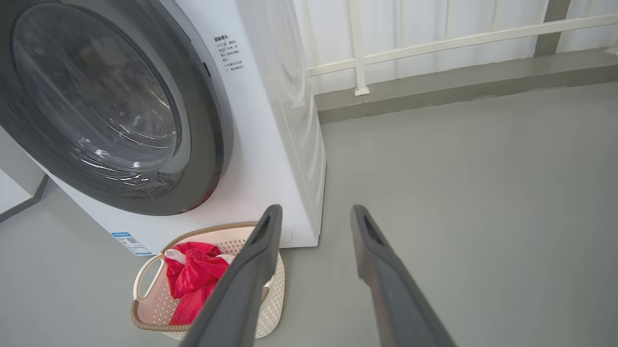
- Depth reading at the spot at (409, 122)? In inches, please. No need to be exact. Just the number.
= 40
- Give the depth of the spot at (102, 110) relative to the camera. In inches, please. No need to be exact. Just the number.
= 18
- How far is the spot at (562, 115) from me, looking through this camera? In inches, please. No need to be exact. Just the number.
= 31
- How far off is the spot at (139, 260) from whoever took this picture? In inches, please. No need to be exact. Just the number.
= 29
- Which is closer: the spot at (460, 124), the spot at (493, 220)?
= spot at (493, 220)
